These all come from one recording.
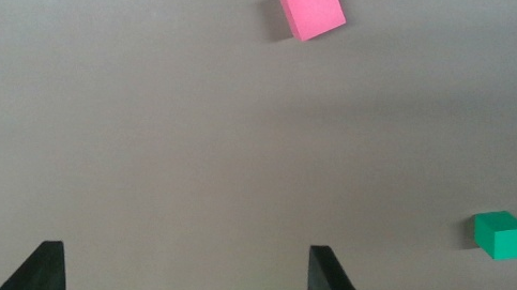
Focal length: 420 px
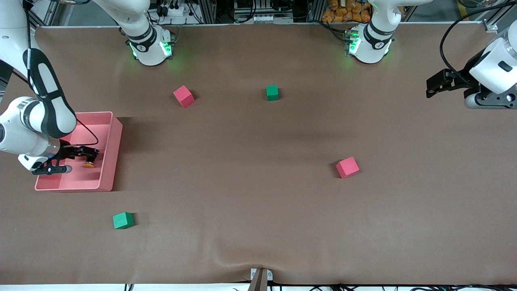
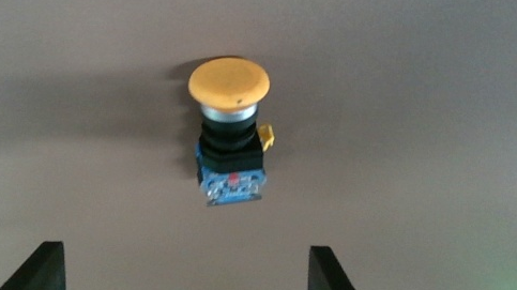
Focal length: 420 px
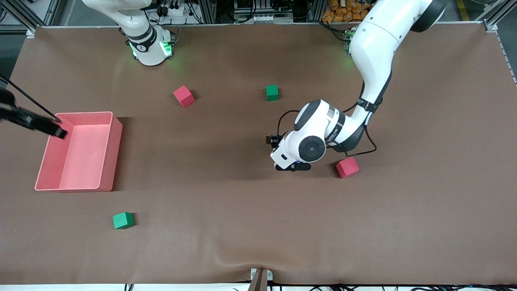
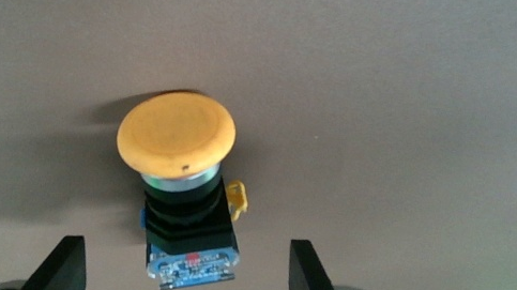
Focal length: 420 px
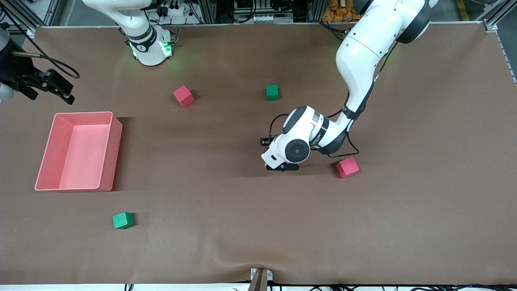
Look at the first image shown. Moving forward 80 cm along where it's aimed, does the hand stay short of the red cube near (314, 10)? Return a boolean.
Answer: False
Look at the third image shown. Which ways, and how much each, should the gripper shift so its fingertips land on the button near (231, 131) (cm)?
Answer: 1.9 cm to the right, 4.9 cm up and 4.2 cm forward.
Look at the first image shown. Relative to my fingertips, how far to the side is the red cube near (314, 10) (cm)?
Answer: 13.6 cm to the right.
